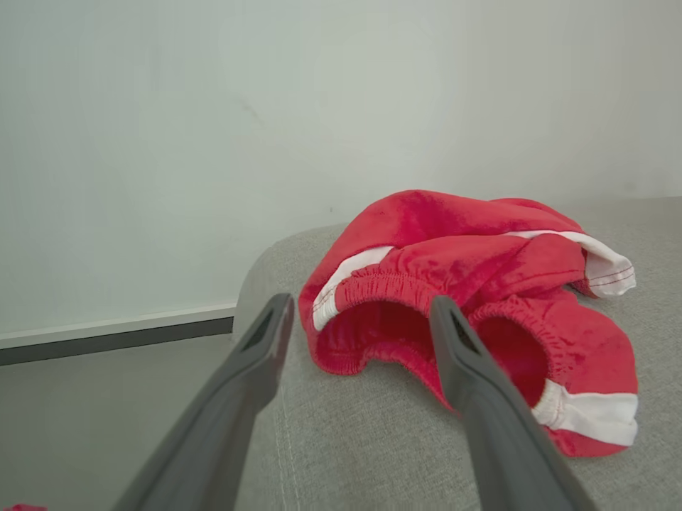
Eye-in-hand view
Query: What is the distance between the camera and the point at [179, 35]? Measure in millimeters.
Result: 475
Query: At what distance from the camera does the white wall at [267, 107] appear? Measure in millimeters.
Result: 541
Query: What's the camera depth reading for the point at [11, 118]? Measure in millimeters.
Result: 472
